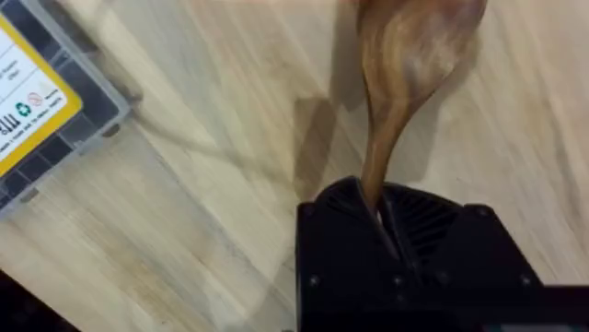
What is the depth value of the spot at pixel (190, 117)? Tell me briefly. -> Estimated at 0.26m.
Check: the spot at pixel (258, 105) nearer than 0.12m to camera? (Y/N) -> N.
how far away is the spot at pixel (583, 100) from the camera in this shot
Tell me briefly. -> Approximately 0.25m.
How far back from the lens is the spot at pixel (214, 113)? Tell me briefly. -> It's about 0.26m away.
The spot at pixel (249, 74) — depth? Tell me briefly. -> Around 0.25m.
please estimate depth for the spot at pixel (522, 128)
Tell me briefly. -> About 0.26m from the camera.
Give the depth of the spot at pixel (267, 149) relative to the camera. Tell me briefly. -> 0.27m or so.
